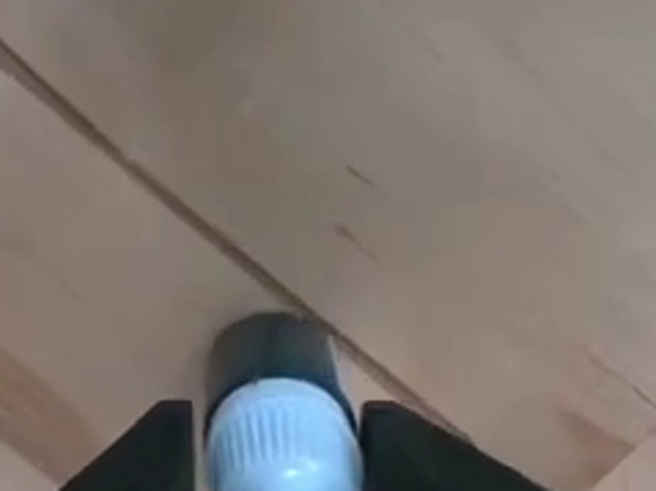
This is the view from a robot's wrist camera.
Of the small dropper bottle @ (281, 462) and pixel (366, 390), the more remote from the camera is pixel (366, 390).
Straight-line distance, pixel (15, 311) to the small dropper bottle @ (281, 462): 5.0 centimeters.
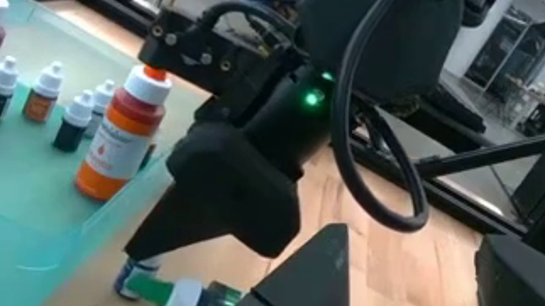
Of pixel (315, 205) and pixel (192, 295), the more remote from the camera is pixel (315, 205).
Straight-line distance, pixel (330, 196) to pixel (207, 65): 35.6 centimeters.
